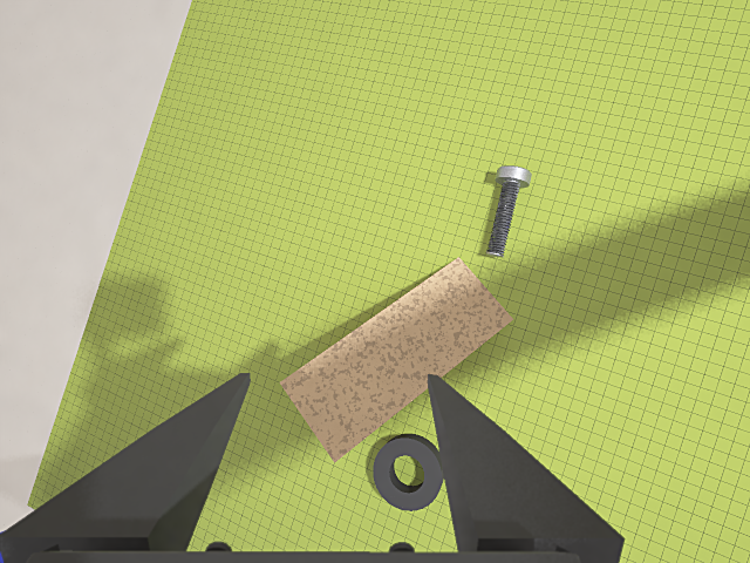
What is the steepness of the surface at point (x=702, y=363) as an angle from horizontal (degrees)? 0
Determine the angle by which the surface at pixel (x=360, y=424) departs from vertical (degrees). 62
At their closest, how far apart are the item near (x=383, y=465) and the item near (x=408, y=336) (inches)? 0.6
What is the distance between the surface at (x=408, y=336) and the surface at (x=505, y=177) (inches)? 6.4
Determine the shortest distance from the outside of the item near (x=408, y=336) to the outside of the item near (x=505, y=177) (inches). 0.9
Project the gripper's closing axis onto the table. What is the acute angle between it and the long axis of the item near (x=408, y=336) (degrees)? 40
